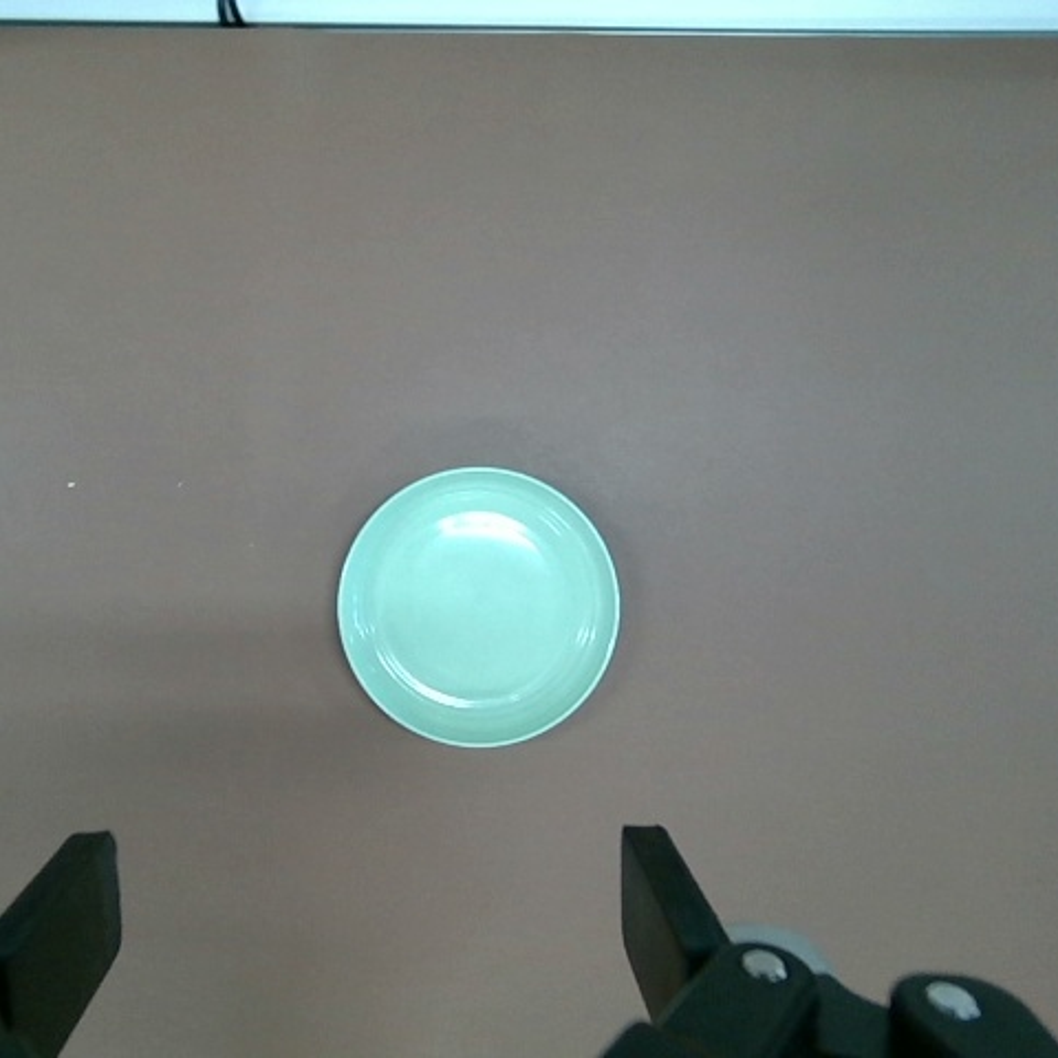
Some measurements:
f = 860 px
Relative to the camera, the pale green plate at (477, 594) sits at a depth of 0.617 meters.
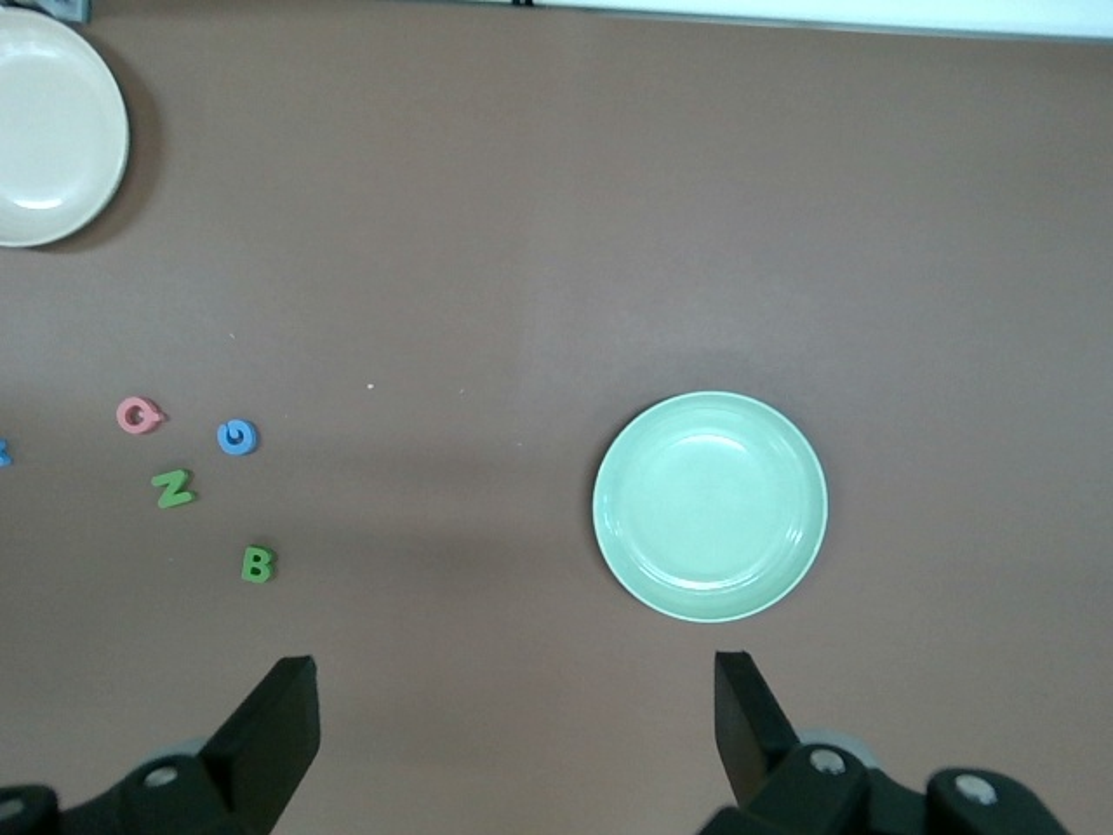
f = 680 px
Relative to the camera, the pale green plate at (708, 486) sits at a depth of 0.586 meters.
